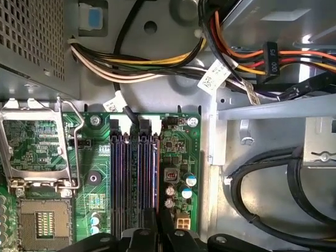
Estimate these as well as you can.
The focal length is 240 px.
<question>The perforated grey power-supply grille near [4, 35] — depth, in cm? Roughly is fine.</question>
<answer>It's 8 centimeters away.</answer>
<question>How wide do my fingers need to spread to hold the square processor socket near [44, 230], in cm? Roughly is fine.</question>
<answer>Approximately 4 centimeters.</answer>
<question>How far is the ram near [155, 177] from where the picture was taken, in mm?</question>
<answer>168 millimeters or so.</answer>
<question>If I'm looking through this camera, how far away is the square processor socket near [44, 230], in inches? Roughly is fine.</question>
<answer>I'd say 7 inches.</answer>
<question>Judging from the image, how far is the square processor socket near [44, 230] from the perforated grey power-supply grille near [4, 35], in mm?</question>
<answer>152 millimeters or so.</answer>
